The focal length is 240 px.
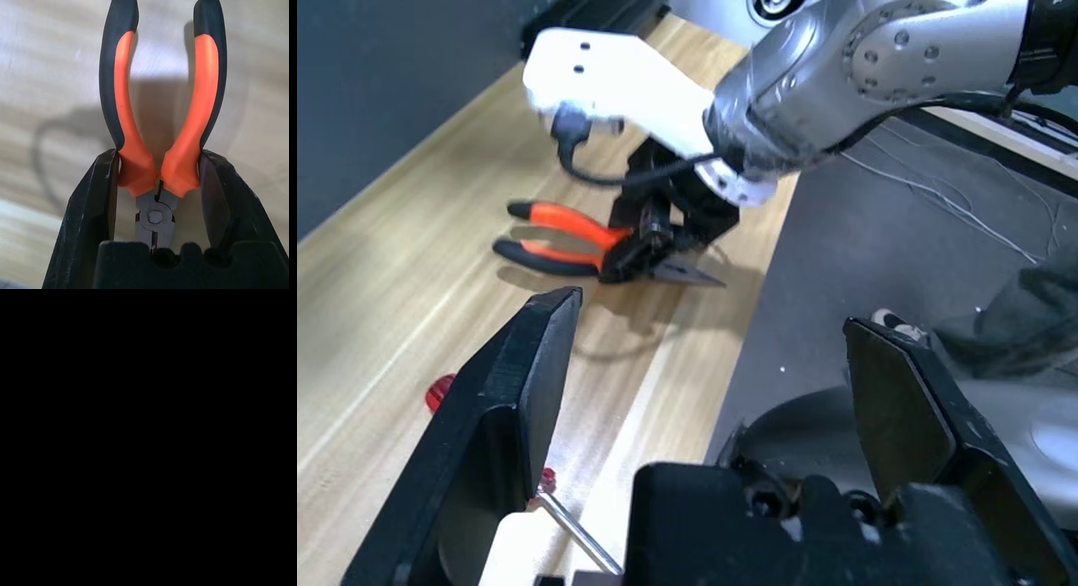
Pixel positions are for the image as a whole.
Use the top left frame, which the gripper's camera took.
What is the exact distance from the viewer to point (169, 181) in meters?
0.119

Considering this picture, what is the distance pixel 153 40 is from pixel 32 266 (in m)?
0.156

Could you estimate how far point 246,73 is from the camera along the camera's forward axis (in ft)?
0.433

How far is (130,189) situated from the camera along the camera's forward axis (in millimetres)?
120

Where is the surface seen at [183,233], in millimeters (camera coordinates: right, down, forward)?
(24, 54, 143)

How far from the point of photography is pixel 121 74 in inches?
3.86

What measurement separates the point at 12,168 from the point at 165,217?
0.095 m

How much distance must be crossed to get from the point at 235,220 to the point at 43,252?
0.400ft

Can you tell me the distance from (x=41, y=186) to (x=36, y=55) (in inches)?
3.02

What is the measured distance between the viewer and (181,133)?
0.113 m

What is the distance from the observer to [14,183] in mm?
141

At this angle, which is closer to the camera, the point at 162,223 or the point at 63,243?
the point at 63,243

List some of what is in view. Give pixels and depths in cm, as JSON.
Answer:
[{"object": "orange-and-black-handled pliers", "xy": [190, 125], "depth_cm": 10.9}]

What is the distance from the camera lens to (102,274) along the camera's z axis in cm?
5.5

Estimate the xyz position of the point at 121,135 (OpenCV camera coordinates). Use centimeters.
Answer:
(-1.0, -0.4, 10.8)

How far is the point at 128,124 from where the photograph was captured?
106 millimetres
